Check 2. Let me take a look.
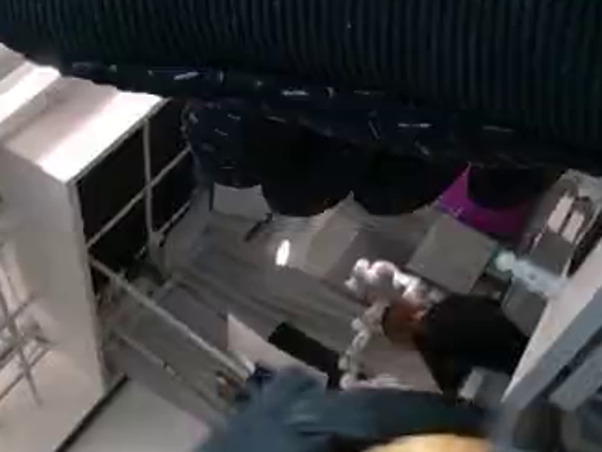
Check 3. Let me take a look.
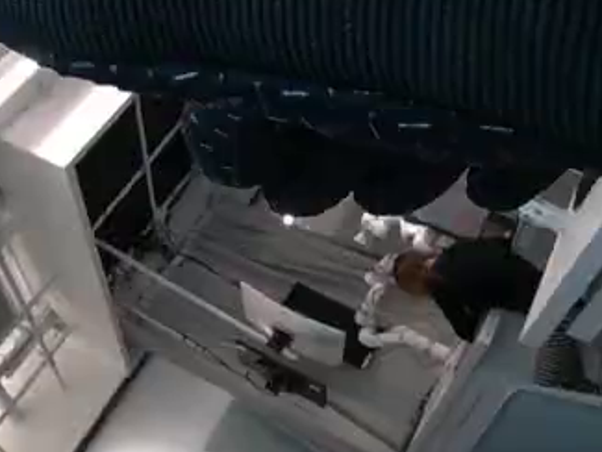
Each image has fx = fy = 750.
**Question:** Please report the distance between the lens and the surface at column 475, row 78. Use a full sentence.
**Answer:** The distance between the lens and the surface at column 475, row 78 is 2.8 inches.

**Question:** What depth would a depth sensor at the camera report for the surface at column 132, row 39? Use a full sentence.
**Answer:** The distance between the lens and the surface at column 132, row 39 is 3.3 inches.

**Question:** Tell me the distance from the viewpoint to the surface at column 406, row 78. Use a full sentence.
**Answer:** The camera is separated from the surface at column 406, row 78 by 2.9 inches.

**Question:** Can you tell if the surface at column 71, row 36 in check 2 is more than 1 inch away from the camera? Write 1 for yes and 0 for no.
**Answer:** 1

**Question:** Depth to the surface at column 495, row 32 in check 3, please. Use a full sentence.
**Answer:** The z-distance from the camera to the surface at column 495, row 32 in check 3 is 2.7 inches.

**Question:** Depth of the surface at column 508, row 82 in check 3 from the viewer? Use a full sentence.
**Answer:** The distance between the lens and the surface at column 508, row 82 in check 3 is 2.7 inches.

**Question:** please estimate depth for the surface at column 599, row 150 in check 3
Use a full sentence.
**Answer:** From where the picture was taken, the surface at column 599, row 150 in check 3 is about 2.7 inches away.

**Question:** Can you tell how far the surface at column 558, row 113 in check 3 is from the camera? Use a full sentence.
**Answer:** The distance between the lens and the surface at column 558, row 113 in check 3 is 2.7 inches.

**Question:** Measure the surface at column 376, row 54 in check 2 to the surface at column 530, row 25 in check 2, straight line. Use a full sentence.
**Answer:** The straight-line distance between the surface at column 376, row 54 in check 2 and the surface at column 530, row 25 in check 2 is 0.6 inches.

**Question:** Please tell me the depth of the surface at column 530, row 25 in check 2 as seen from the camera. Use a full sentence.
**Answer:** The z-distance from the camera to the surface at column 530, row 25 in check 2 is 3.0 inches.

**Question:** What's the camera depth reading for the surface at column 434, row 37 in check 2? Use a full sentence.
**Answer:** The estimated depth of the surface at column 434, row 37 in check 2 from the camera is 3.1 inches.

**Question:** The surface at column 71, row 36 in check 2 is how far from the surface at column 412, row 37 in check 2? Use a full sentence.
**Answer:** As the crow flies, the surface at column 412, row 37 in check 2 to the surface at column 71, row 36 in check 2 is 1.6 inches.

